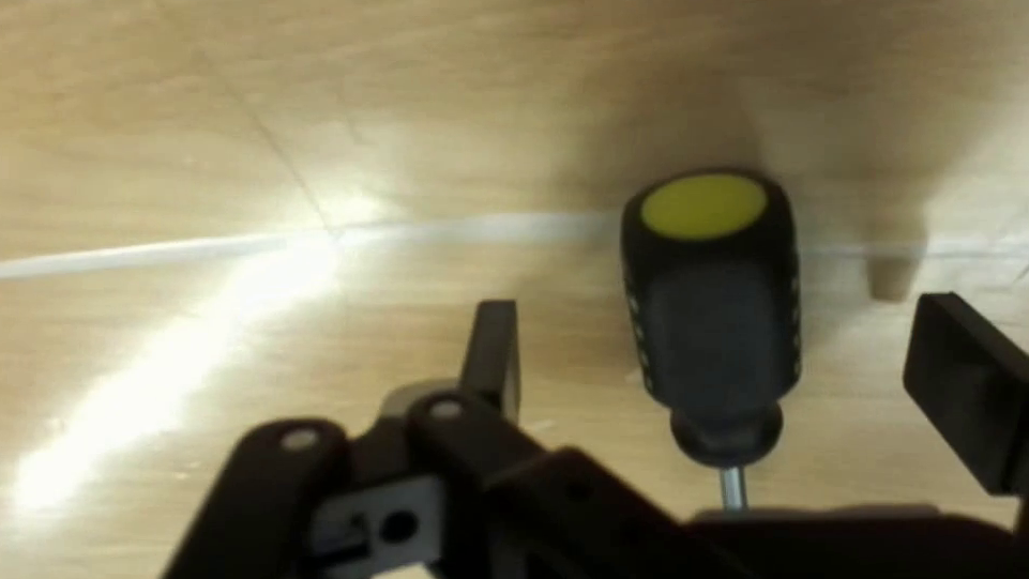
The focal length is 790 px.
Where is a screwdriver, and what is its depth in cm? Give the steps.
Location: (720, 318)
Edges: (633, 331), (799, 310)
Size in the image = sqrt((799 - 633)^2 + (331 - 310)^2) = 167 px
True size: about 3.1 cm
Depth = focal length * true size / size in the image = 790 * 3.1 / 167 = 14.7 cm
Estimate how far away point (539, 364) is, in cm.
18.0
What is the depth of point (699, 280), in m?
0.138
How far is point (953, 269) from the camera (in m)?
0.161
